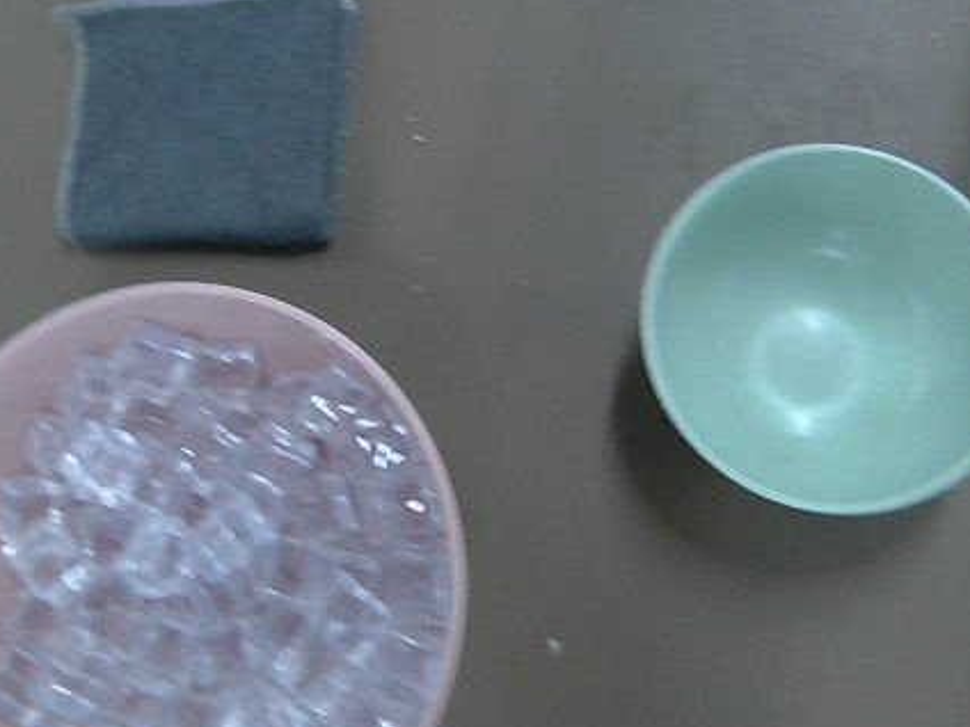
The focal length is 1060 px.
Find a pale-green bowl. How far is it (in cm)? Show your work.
Position in the image: (836, 312)
Opposite edges: (837, 145), (837, 513)
Apparent span = 513 − 145 = 368 px
Physical span ≈ 13.5 cm
Depth = focal length × physical span ÷ apparent span = 1060 × 13.5 ÷ 368 = 38.9 cm
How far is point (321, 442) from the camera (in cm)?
38.1
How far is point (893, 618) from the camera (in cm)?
40.7
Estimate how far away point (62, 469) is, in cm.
40.0
